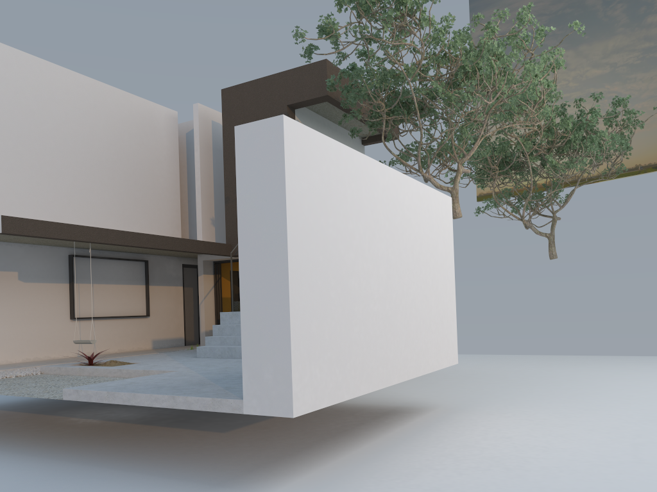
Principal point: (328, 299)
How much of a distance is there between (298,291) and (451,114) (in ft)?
21.0

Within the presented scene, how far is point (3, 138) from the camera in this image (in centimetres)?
1020

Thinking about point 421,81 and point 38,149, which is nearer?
point 421,81

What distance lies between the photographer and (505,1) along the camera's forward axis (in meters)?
21.5

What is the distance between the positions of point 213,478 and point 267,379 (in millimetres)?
1230

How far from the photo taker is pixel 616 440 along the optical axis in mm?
5899

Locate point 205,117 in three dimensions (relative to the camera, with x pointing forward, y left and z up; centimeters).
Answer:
(1368, 297, 440)

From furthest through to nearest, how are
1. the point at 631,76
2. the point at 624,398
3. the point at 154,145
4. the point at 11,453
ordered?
1. the point at 631,76
2. the point at 154,145
3. the point at 624,398
4. the point at 11,453

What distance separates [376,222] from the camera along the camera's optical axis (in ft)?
19.1

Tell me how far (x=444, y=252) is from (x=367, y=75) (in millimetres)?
3871

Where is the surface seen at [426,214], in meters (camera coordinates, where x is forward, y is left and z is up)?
(7.13, -1.24, 1.07)

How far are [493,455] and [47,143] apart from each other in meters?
9.98

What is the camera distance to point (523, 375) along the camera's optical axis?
11399mm

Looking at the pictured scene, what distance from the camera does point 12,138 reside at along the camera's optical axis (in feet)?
33.9

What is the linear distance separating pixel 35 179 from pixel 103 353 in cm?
371

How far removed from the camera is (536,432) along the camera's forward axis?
637cm

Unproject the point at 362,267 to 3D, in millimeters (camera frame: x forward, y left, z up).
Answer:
(5494, -327, 311)

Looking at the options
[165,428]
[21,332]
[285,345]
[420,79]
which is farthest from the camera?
[21,332]

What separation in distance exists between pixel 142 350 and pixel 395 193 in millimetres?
8320

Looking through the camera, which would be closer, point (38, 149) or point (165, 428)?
point (165, 428)

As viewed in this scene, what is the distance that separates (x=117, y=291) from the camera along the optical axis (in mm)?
12200

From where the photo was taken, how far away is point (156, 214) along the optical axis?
43.6ft

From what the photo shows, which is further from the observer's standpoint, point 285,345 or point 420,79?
point 420,79
